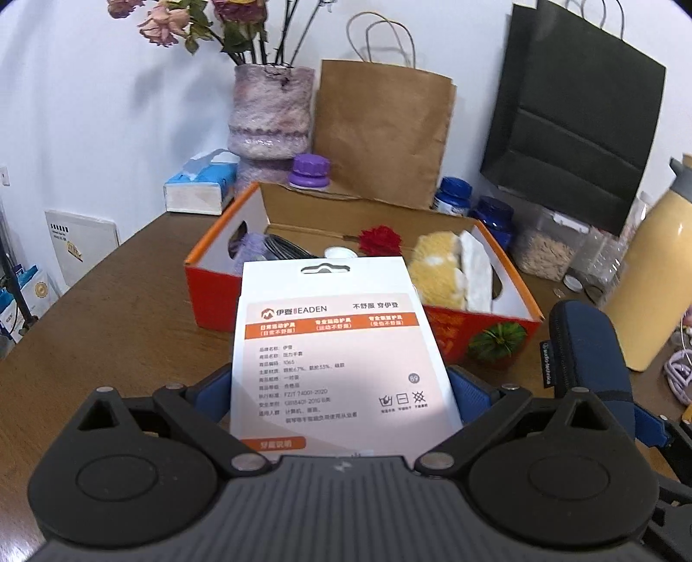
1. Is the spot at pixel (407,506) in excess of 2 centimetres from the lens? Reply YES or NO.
YES
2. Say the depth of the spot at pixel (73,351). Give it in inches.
8.9 inches
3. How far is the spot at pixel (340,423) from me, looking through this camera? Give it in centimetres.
12.0 centimetres
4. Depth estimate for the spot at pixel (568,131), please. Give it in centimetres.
33.8 centimetres
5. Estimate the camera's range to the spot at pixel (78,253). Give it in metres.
0.794 metres
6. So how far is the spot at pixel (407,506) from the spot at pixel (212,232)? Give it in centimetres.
29.2 centimetres
